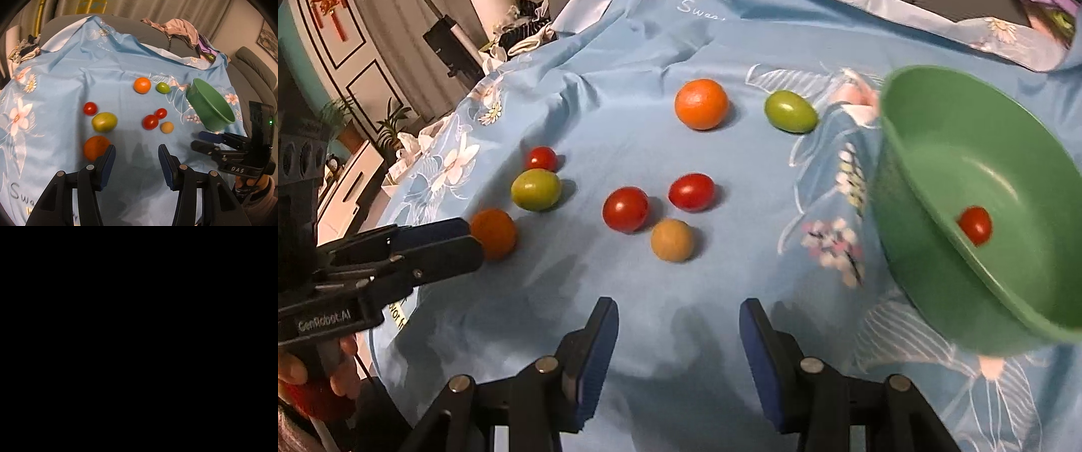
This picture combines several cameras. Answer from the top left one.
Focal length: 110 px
Q1. Camera distance of the red tomato at column 90, row 108? In cm, please. A rough figure will do.
A1. Approximately 18 centimetres

Q2. Check whether the light blue flowered cloth at column 69, row 83 lies at a greater depth than the spot at column 126, row 65. Yes or no?
A2. No

Q3. Straight-line distance, the spot at column 156, row 118 to the spot at column 126, row 65? In cm, please. A rough figure will do.
A3. Approximately 25 centimetres

Q4. What depth would a depth sensor at the camera report for the big orange at column 95, row 148? In cm, please. A rough figure will do.
A4. Approximately 13 centimetres

Q5. Which sits further from the lens, the yellow-green fruit at column 104, row 122 or the spot at column 207, row 80?
A5. The spot at column 207, row 80

Q6. What's the distance to the spot at column 173, row 194 from the camera position? In cm, please. A rough figure will do.
A6. Approximately 14 centimetres

Q7. the camera and the spot at column 62, row 61 less than 50 centimetres apart? Yes or no?
A7. Yes

Q8. What depth does the camera see the spot at column 82, row 146 at? In cm, please. A rough figure will do.
A8. Approximately 14 centimetres

